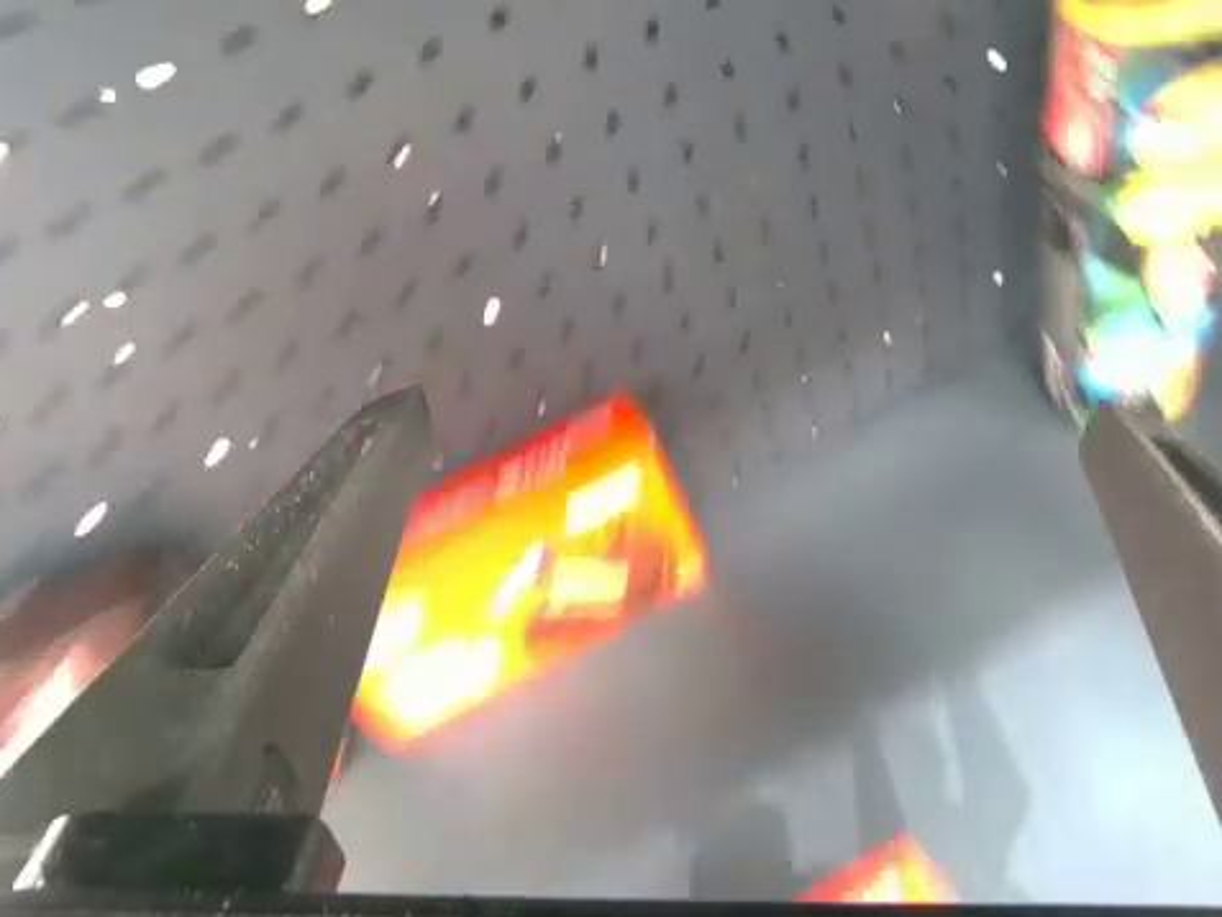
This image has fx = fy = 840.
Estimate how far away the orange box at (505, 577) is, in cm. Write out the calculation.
Actual span ≈ 10.1 cm
Opposite edges: (452, 476), (551, 664)
Span in the image = √((551 - 452)² + (664 - 476)²) = 212 px
Depth = focal length · actual span / span in the image = 840 · 10.1 / 212 = 40.0 cm
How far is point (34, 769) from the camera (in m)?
0.066
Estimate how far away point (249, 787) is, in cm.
7.3
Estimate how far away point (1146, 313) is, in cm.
36.3
